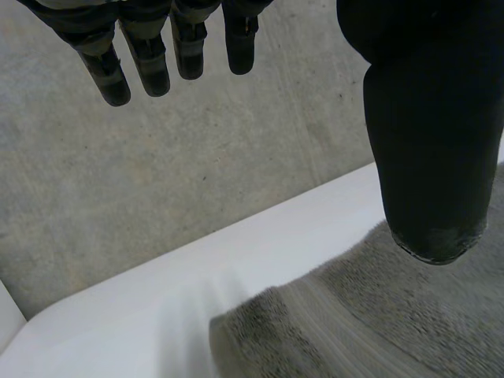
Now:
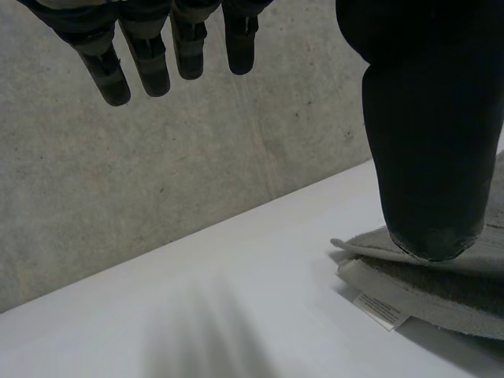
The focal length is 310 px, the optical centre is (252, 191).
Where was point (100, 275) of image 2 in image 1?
[146, 265]
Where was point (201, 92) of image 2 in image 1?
[242, 75]
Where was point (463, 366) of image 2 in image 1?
out of view
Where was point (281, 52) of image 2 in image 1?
[324, 29]
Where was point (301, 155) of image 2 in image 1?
[345, 139]
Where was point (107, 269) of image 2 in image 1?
[152, 260]
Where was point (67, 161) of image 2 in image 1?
[111, 150]
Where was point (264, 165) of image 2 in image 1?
[307, 150]
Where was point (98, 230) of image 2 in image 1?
[142, 220]
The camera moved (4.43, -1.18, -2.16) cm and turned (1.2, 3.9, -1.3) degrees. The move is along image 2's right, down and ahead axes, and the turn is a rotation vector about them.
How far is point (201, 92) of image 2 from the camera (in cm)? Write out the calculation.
In image 1: (242, 75)
Lens distortion: small
Corrected for the turn = (242, 75) rotated by (-1.2, -3.9, 1.3) degrees = (224, 81)
Shift in x = 224 − 201 = 23 px
Pixels from centre = 224 − 252 = -28 px
Depth = (focal length × move right − pixels from centre × move ahead) ÷ shift = (310 × 4.43 − (-28) × (-2.16)) ÷ 23 = (1373.3 − 60.48) ÷ 23 = 1312.82 ÷ 23 = 57.1 cm
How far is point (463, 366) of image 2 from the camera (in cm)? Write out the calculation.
In image 1: out of view, so can't triangulate
Depth ≈ 17.8 cm
